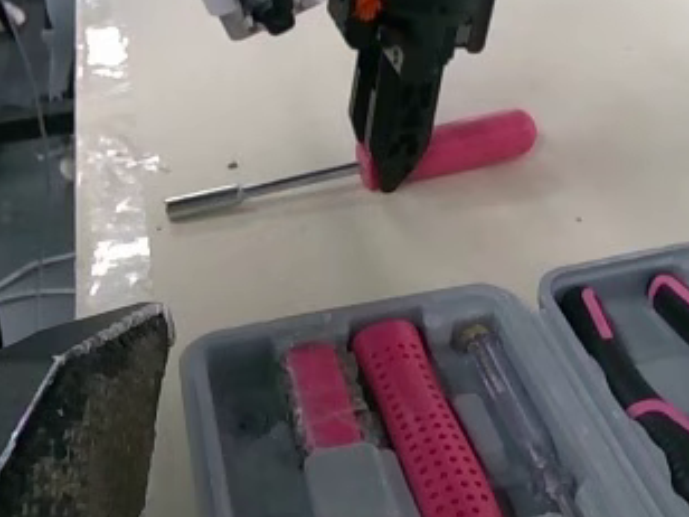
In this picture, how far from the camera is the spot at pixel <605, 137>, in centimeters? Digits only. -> 42.5
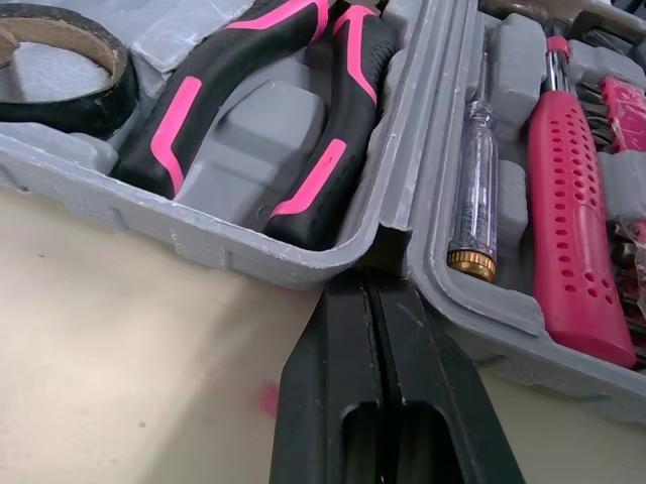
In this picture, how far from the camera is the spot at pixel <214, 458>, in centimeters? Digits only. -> 7.8
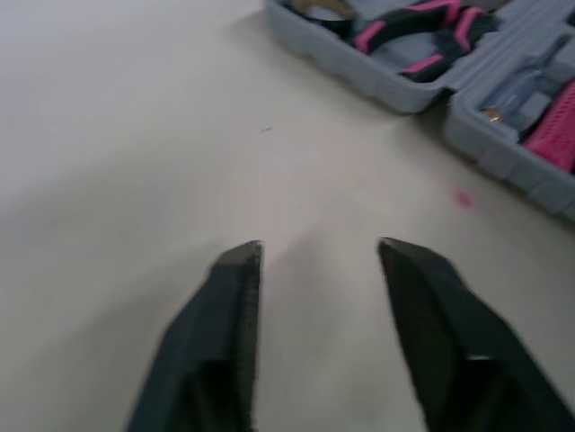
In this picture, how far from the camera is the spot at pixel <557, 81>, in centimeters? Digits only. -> 19.4
